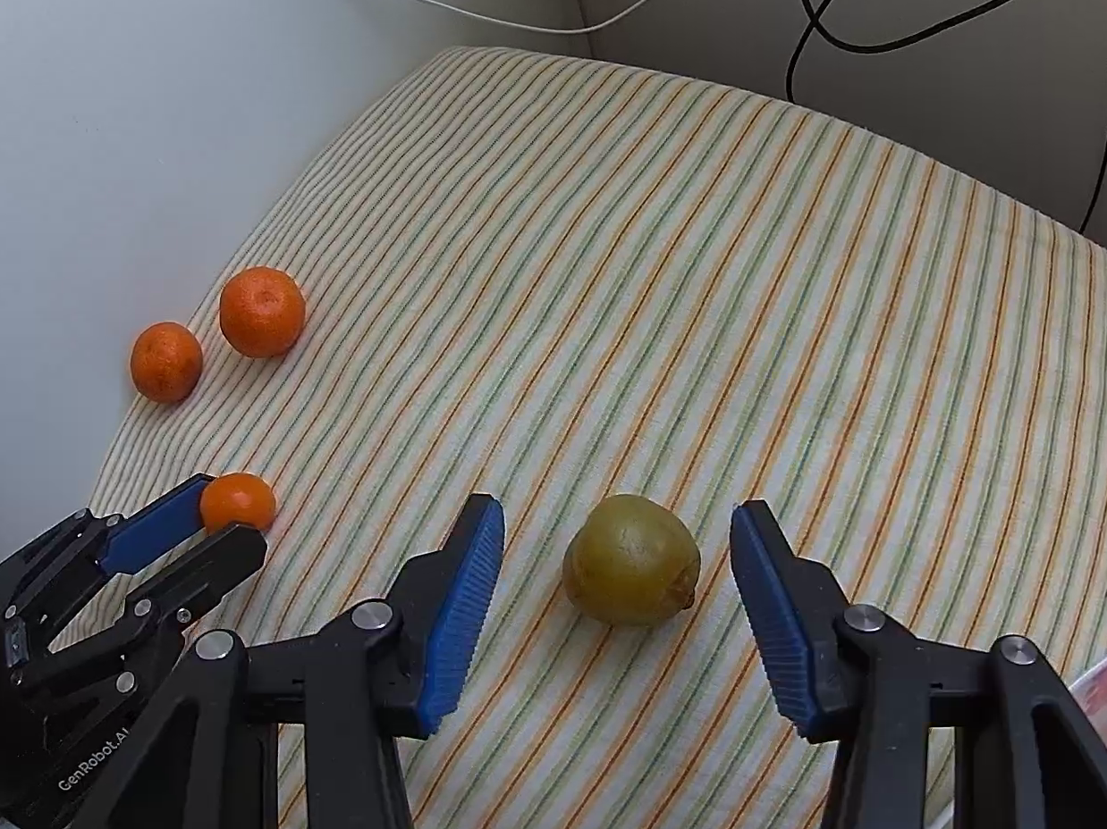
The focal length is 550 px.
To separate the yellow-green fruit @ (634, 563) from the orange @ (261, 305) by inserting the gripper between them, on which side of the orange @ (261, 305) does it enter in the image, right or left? right
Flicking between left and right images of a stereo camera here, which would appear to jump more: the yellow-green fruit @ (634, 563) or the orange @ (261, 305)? the yellow-green fruit
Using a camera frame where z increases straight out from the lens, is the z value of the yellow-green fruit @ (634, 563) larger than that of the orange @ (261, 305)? no
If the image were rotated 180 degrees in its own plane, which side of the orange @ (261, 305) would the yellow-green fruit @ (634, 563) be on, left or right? left
